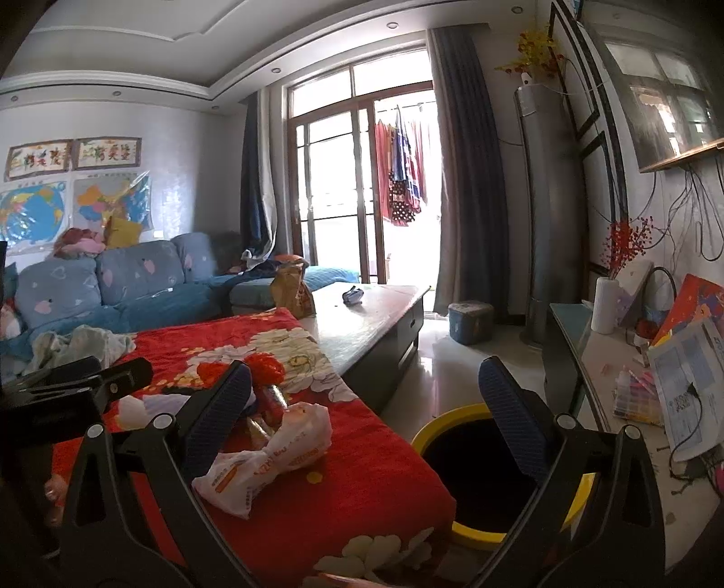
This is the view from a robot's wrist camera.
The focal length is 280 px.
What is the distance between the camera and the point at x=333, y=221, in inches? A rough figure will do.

114in.

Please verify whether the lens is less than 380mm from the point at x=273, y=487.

Yes.

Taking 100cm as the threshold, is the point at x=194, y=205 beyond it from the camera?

Yes.

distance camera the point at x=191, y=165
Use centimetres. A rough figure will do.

276cm.

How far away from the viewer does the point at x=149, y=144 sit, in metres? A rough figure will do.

2.18m.

